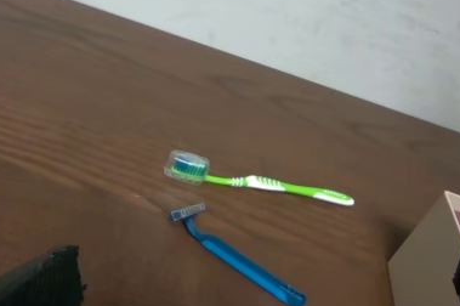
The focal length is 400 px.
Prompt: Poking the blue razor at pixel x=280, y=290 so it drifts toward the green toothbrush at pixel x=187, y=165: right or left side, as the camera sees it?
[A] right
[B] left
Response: A

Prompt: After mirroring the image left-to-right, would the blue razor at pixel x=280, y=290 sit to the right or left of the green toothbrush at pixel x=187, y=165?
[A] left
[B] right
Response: A

